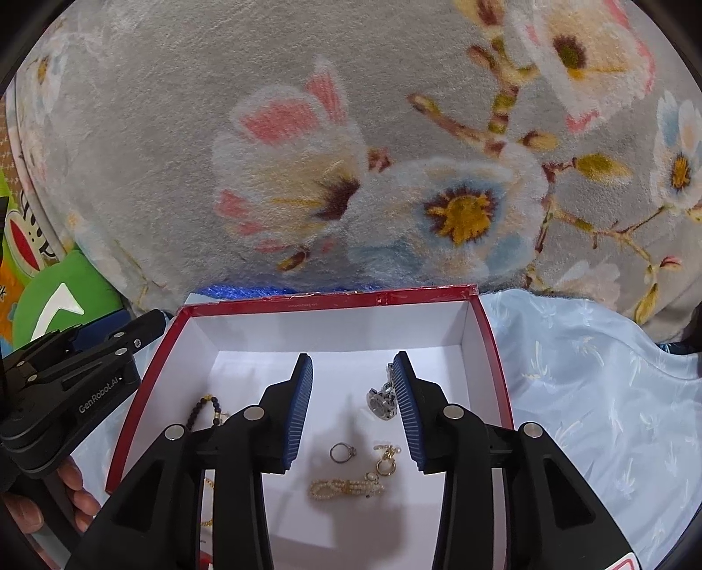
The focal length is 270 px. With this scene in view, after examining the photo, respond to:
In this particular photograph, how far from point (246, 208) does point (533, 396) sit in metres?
0.35

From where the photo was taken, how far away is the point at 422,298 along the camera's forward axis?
23.8 centimetres

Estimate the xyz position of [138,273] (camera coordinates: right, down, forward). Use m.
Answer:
(-0.371, -0.037, 0.363)

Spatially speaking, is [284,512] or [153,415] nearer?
[284,512]

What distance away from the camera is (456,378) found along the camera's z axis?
0.830 ft

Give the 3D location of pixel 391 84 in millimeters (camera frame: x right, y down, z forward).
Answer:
(29, -157, 157)

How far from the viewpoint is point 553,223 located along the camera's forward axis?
0.22m

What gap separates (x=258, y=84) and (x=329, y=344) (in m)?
0.27

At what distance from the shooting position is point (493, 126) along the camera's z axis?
162 mm

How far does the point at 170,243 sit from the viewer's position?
0.31 metres

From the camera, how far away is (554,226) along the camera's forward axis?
0.23 m

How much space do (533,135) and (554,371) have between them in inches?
8.89

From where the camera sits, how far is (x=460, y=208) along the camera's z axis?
22.8 cm

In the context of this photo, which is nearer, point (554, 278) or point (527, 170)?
point (527, 170)

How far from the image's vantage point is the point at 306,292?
1.178ft

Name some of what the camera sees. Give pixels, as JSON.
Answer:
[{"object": "silver ring", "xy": [342, 453]}, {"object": "pearl bracelet", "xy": [346, 488]}, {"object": "pale blue satin cloth", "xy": [592, 395]}]

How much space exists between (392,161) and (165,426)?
0.36 metres

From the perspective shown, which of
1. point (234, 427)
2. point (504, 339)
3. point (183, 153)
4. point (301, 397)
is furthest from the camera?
point (504, 339)
